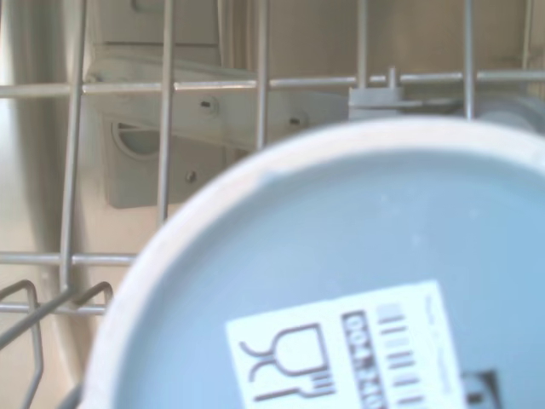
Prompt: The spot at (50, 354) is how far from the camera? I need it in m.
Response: 0.320 meters.

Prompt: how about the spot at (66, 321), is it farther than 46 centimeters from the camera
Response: No.

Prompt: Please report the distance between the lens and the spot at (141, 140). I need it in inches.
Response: 11.9 inches.

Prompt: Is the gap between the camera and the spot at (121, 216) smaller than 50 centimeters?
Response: Yes.

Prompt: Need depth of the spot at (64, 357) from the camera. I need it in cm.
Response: 32.2 centimeters.

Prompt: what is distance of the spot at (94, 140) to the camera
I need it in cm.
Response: 30.1 centimeters.

